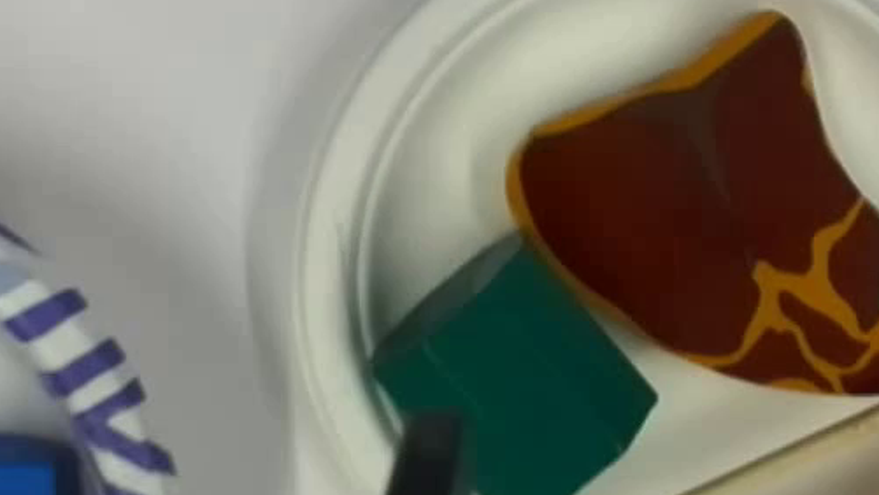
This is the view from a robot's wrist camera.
What distance is the green block from the camera at? Tell me briefly.
Answer:
The estimated depth of the green block from the camera is 9.7in.
the brown toy steak, width
Tell me briefly.
Answer:
The true width of the brown toy steak is 2.4in.
Depth reading at the brown toy steak? Tell me briefly.
Answer:
Looking through the camera, the brown toy steak is about 10.0in away.
Estimate, in the real 3D scene, the distance from the brown toy steak @ x=681, y=195 to the green block @ x=502, y=357. Tell me briefly.
Answer:
The real-world distance between the brown toy steak @ x=681, y=195 and the green block @ x=502, y=357 is approximately 1.9in.
